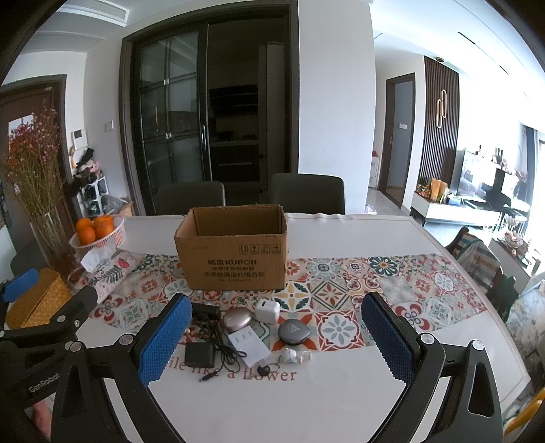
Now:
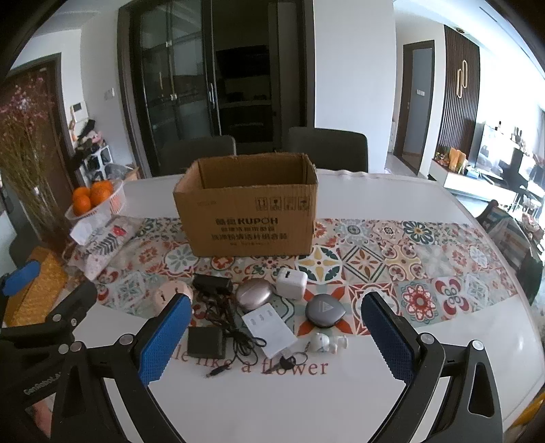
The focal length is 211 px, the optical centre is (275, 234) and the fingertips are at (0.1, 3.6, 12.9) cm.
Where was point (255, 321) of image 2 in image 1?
[238, 339]
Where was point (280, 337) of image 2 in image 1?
[258, 351]
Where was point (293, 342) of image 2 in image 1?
[267, 355]
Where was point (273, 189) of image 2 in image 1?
[252, 238]
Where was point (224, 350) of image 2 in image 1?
[214, 360]
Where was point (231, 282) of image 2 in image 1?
[219, 310]
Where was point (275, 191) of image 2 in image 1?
[253, 239]
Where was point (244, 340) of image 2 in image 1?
[229, 352]
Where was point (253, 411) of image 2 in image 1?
[237, 408]
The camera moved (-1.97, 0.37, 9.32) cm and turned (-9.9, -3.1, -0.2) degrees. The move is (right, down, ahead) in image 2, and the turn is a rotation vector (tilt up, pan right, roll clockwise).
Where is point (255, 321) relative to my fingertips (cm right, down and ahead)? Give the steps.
In image 1: (238, 339)
Lens distortion: too large to triangulate
Depth ~ 28.1 cm
Right of the camera ~ -2.8 cm
Down from the camera ~ 12.3 cm
Offset = (right, down, depth) - fingertips = (-2.8, 12.3, 28.1) - (0.1, 3.6, 12.9) = (-2.9, 8.7, 15.2) cm
Is that point where the fingertips would close? no
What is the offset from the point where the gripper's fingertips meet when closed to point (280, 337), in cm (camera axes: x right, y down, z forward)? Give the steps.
In image 1: (258, 351)
Lens distortion: too large to triangulate
Depth ~ 26.0 cm
Right of the camera ~ 0.7 cm
Down from the camera ~ 13.9 cm
Offset = (right, down, depth) - fingertips = (0.7, 13.9, 26.0) - (0.1, 3.6, 12.9) = (0.6, 10.3, 13.1) cm
Is that point where the fingertips would close? no
